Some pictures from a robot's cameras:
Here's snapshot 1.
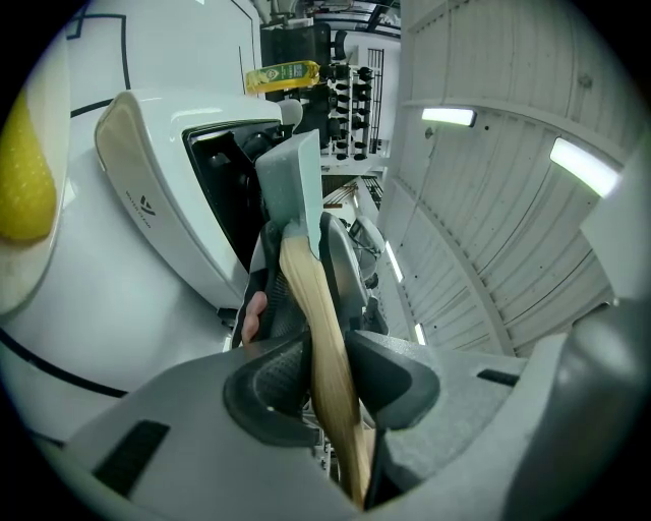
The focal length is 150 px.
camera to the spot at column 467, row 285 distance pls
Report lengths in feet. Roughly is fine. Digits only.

5

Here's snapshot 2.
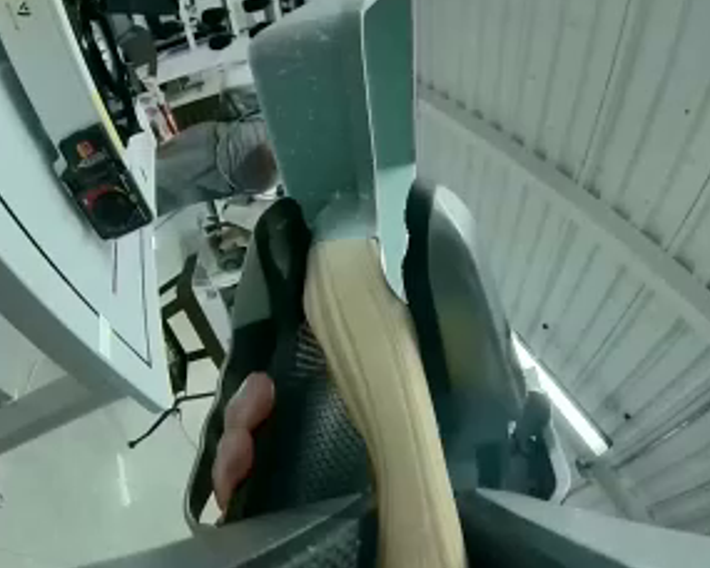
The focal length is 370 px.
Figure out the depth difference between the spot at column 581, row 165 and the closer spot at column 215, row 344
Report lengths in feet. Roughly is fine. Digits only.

2

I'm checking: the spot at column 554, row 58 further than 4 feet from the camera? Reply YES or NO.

YES

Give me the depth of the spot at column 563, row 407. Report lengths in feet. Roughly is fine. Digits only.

8

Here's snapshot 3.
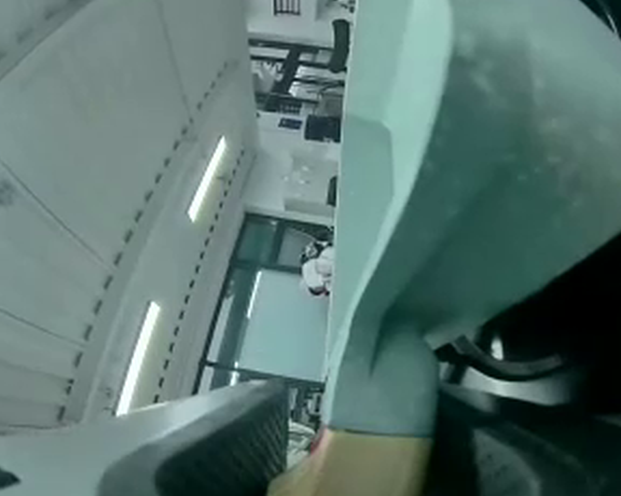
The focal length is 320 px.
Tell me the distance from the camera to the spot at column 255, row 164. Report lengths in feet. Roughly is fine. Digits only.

14

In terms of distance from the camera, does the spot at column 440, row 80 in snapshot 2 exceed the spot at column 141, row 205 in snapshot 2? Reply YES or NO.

YES

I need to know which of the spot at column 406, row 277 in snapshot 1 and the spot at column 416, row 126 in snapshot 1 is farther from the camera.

spot at column 406, row 277 in snapshot 1

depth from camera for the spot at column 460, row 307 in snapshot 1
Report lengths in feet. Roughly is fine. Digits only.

6

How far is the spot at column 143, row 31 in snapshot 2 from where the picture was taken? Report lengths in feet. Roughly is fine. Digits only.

8

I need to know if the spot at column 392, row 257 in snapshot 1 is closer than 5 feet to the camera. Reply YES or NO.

NO

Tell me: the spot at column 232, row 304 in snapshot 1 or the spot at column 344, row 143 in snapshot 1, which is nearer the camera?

spot at column 232, row 304 in snapshot 1

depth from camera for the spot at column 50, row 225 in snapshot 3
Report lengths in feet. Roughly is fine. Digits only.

6

